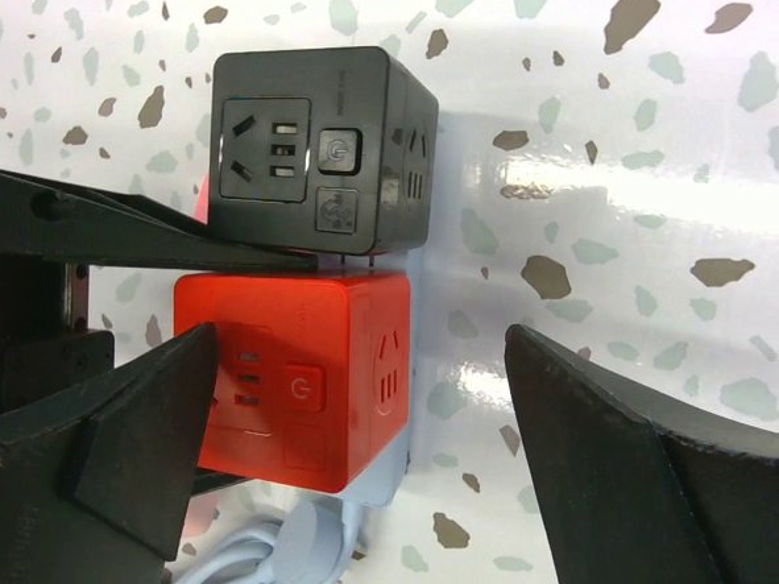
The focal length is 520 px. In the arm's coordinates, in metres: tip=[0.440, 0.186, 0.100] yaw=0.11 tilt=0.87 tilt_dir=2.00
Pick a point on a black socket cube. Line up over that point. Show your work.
Black socket cube: pixel (311, 149)
Where the gripper would land: (362, 337)
Error right in the picture: about -0.016 m
Error up in the picture: about 0.055 m
Picture right, in the arm's axes = (cos(yaw), sin(yaw)) = (cos(0.11), sin(0.11)) = (0.994, 0.110)
Picture up, in the arm's axes = (-sin(yaw), cos(yaw)) = (-0.110, 0.994)
Move = error right * picture right + error up * picture up = -0.016 * (0.994, 0.110) + 0.055 * (-0.110, 0.994) = (-0.022, 0.053) m
Goal = tip + move = (0.440, 0.186) + (-0.022, 0.053) = (0.418, 0.239) m
Length of the move = sqrt((-0.022)^2 + 0.053^2) = 0.057 m
Already lined up (within 0.02 m)? 0.057 >= 0.02, so no
